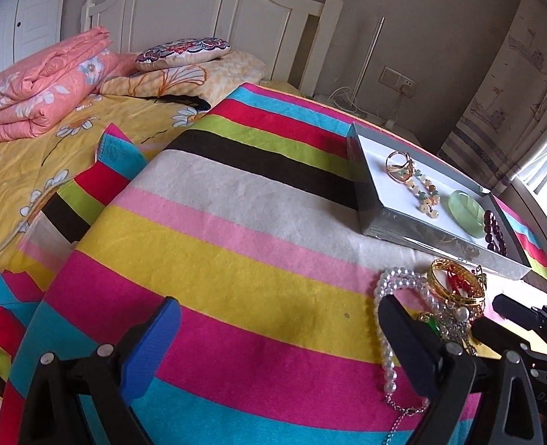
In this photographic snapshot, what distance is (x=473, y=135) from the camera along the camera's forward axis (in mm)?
639

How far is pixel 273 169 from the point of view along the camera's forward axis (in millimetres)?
224

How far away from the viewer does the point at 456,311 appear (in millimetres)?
135

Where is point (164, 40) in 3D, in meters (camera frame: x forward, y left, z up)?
(0.893, 0.561, 0.934)

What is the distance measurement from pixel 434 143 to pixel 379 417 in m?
1.289

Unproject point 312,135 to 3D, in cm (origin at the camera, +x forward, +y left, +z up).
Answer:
(29.7, -5.0, 11.3)

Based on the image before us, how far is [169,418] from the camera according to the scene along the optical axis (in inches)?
3.13

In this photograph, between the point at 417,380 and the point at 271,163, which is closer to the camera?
the point at 417,380

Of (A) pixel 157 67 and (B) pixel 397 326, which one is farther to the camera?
(A) pixel 157 67

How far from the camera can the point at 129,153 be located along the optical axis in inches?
14.47

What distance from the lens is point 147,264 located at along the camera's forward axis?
0.437ft

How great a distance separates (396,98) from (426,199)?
3.142 feet

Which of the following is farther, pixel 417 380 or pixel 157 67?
pixel 157 67

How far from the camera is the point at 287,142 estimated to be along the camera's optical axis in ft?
0.875

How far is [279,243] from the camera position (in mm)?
166

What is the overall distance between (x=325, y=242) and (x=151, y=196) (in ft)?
0.449

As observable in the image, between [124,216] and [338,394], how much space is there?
17.8cm
